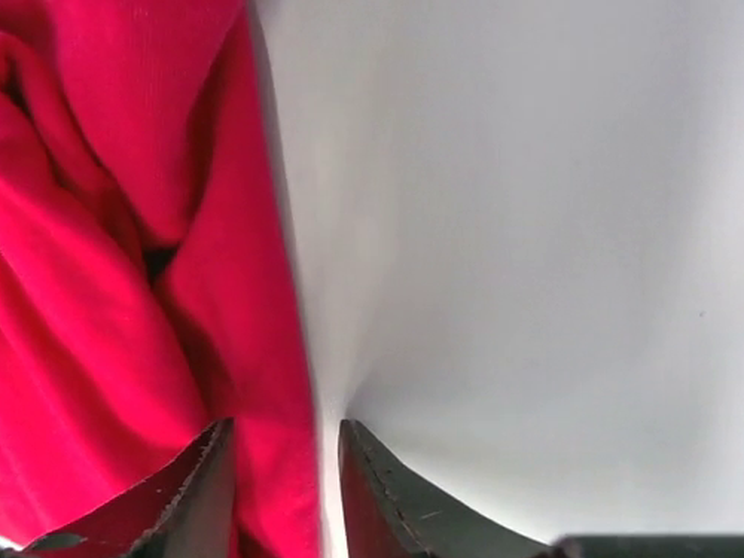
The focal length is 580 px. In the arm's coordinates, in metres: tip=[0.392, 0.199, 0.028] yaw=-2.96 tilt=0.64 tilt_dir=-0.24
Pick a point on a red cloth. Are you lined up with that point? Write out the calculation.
Red cloth: pixel (8, 149)
Spot straight below the gripper: (292, 420)
Gap right in the image ≈ -0.035 m
Gap up in the image ≈ 0.074 m
Image right, in the arm's axes = (cos(yaw), sin(yaw)) = (cos(-2.96), sin(-2.96)) = (-0.984, -0.181)
Image up, in the arm's axes = (-sin(yaw), cos(yaw)) = (0.181, -0.984)
Move = gap right × image right + gap up × image up = -0.035 × (-0.984, -0.181) + 0.074 × (0.181, -0.984) = (0.048, -0.066) m
Goal = tip + move = (0.392, 0.199) + (0.048, -0.066) = (0.440, 0.133) m
Length of the move = √(0.048² + (-0.066)²) = 0.082 m
Lined up (within 0.02 m)? 0.082 ≥ 0.02, so no
